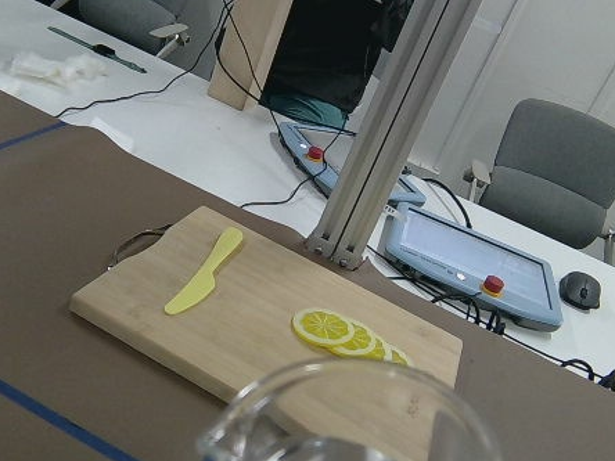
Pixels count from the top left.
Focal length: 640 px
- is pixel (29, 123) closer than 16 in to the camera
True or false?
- false
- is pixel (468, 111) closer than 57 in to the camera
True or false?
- false
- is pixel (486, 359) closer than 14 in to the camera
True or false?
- false
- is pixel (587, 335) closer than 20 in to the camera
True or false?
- false
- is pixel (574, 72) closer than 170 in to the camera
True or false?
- true
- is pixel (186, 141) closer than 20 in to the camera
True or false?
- false
